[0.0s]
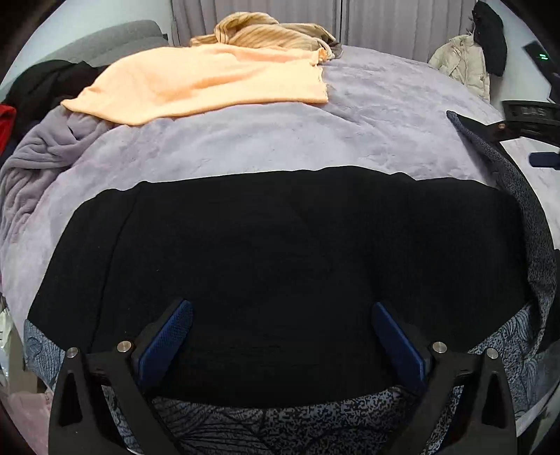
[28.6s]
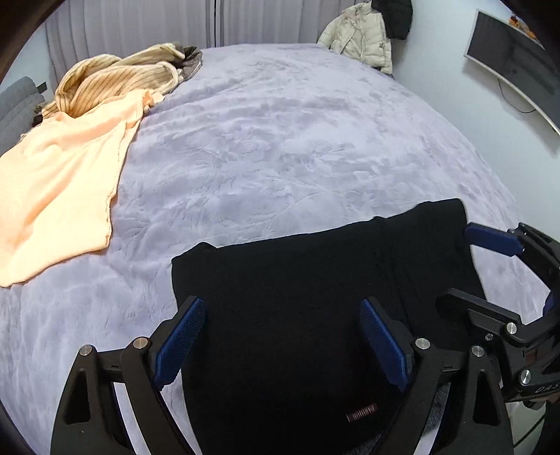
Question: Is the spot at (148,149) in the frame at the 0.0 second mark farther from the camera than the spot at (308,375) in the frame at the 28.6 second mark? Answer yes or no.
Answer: Yes.

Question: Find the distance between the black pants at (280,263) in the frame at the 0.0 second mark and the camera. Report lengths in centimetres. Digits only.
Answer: 11.5

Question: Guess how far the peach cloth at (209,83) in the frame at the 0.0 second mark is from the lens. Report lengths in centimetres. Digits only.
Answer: 35.2

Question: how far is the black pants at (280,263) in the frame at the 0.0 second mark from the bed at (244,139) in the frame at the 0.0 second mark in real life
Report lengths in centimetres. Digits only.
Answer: 17.5

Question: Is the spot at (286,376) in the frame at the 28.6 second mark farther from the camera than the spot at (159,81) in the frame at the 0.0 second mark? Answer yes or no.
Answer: No.

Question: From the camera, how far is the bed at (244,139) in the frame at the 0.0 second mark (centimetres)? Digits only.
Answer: 22.8

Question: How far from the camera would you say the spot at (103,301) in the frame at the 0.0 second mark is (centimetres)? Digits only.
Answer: 10.0

